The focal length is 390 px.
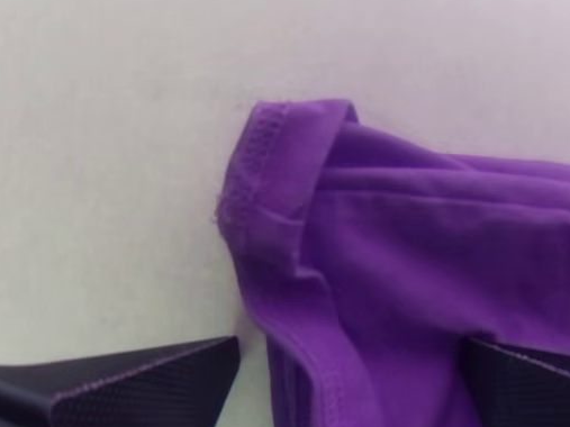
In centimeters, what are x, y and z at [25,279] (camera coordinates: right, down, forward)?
(-9.3, 2.0, 11.3)

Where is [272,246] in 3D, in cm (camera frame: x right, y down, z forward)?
(-0.3, 0.8, 9.5)

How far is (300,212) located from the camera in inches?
3.77

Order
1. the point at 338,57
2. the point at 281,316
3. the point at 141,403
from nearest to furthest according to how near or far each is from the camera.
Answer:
1. the point at 141,403
2. the point at 281,316
3. the point at 338,57

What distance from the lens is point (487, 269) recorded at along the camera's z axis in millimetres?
96

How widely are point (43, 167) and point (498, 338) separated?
15.5 cm

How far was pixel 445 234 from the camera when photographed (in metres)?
0.10

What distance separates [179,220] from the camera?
0.11m

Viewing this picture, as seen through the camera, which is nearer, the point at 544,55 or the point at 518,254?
the point at 518,254

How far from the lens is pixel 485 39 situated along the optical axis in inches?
4.64

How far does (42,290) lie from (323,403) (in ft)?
0.33

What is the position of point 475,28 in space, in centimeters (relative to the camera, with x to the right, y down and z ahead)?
(6.6, -7.0, 11.8)

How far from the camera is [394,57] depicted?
117 mm

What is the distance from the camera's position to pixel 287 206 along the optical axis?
0.10 metres

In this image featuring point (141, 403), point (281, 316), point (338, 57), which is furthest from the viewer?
point (338, 57)

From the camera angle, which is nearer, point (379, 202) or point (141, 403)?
point (141, 403)

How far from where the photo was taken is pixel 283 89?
11.6 centimetres

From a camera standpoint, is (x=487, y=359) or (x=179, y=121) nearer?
(x=487, y=359)

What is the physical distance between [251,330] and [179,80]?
8.1cm

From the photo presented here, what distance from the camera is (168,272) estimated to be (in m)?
0.11

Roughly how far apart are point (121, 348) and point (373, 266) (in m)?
0.08

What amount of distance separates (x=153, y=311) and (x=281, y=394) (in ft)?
0.15

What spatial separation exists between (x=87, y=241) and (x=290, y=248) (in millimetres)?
68
